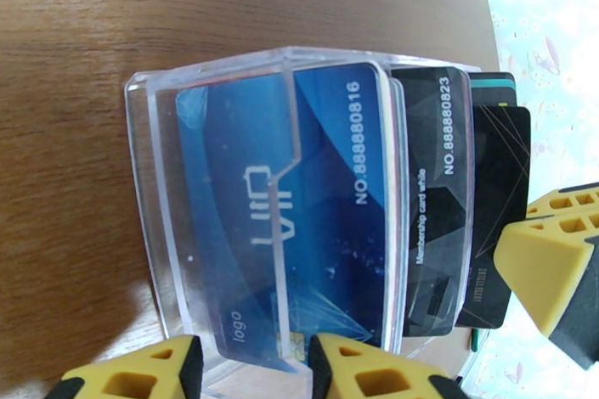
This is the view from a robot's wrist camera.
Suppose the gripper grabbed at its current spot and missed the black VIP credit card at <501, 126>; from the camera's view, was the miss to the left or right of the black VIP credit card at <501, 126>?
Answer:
left
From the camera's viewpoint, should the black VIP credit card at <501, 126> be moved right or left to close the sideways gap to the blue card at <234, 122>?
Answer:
left
